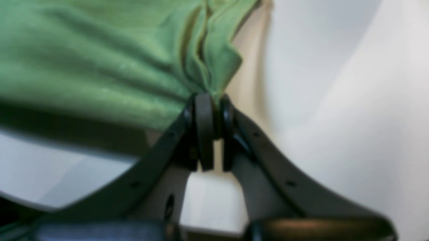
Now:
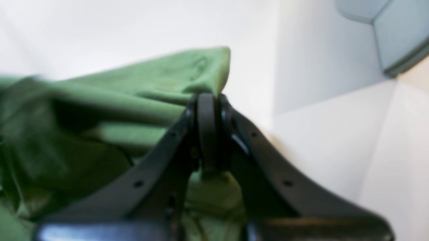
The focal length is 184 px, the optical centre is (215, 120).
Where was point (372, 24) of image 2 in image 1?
out of view
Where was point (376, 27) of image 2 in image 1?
out of view
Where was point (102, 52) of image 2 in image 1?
out of view
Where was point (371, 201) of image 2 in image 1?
[365, 59]
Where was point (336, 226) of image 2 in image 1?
on the gripper
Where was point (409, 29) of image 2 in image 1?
out of view
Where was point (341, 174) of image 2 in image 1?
[338, 30]
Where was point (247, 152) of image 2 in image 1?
on the gripper
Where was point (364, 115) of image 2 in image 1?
out of view
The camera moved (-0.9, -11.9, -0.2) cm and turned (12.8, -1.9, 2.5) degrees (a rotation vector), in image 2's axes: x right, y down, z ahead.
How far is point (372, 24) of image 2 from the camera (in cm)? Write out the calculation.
Same point in image 1: out of view, so can't triangulate
Estimated depth ≈ 29.4 cm
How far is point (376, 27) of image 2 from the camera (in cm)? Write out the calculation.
Same point in image 1: out of view, so can't triangulate
Estimated depth ≈ 28.0 cm
